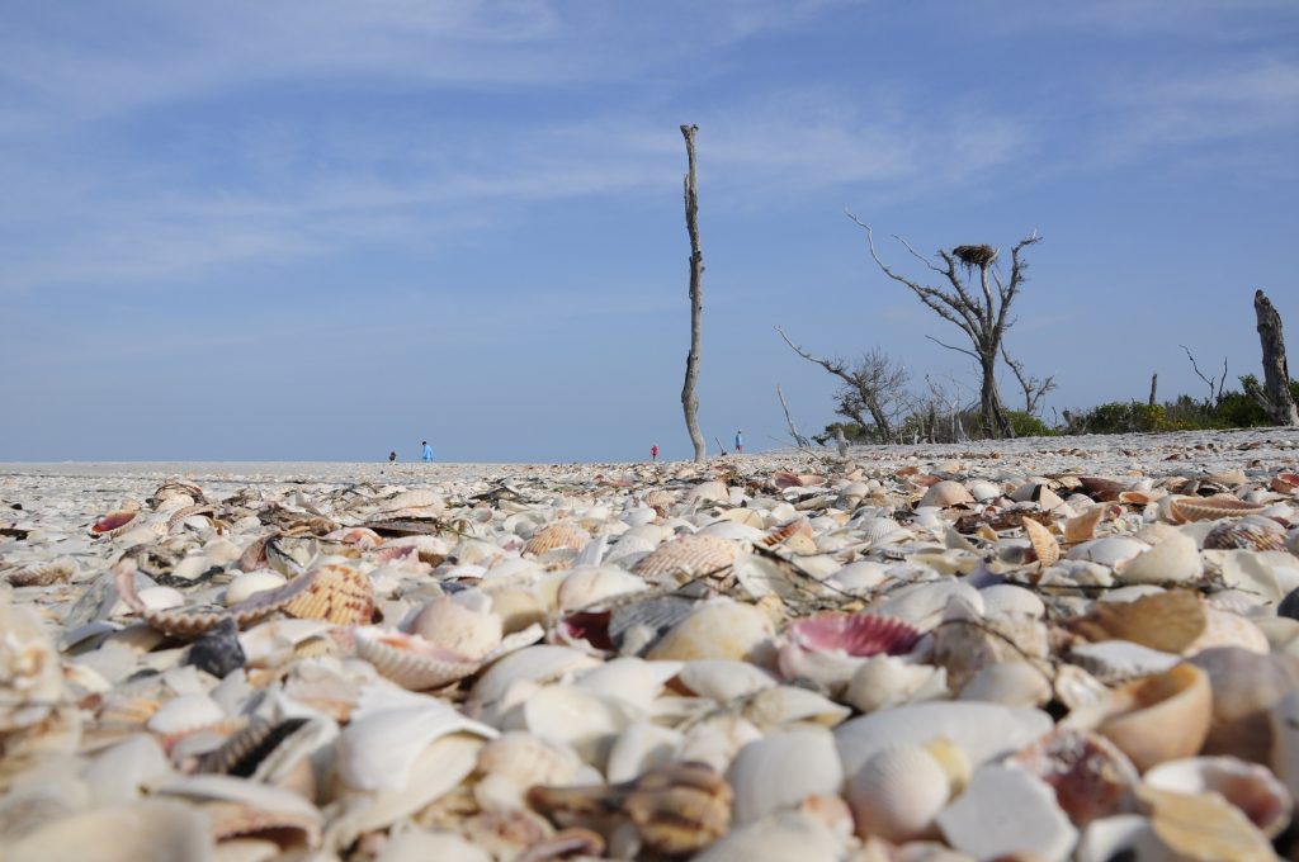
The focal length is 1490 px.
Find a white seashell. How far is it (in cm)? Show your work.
Location: (945, 721)
Edge pixels: (834, 735), (1052, 721)
Span in pixels = √((1052 - 834)² + (735 - 721)²) = 218 px
Physical span ≈ 6.8 cm
Depth = focal length · physical span / span in pixels = 1490 · 6.8 / 218 = 46.5 cm
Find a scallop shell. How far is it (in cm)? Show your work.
Location: (1231, 786)
Edge pixels: (1156, 766), (1293, 808)
Span in pixels = √((1293 - 1156)² + (808 - 766)²) = 143 px
Physical span ≈ 4.1 cm
Depth = focal length · physical span / span in pixels = 1490 · 4.1 / 143 = 42.7 cm
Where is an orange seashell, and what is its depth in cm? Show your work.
Location: (688, 558)
Edge pixels: (632, 569), (737, 550)
Span in pixels = √((737 - 632)² + (569 - 550)²) = 107 px
Physical span ≈ 5.2 cm
Depth = focal length · physical span / span in pixels = 1490 · 5.2 / 107 = 72.4 cm
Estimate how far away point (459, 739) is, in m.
0.479
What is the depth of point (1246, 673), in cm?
46.8
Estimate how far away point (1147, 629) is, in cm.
53.2
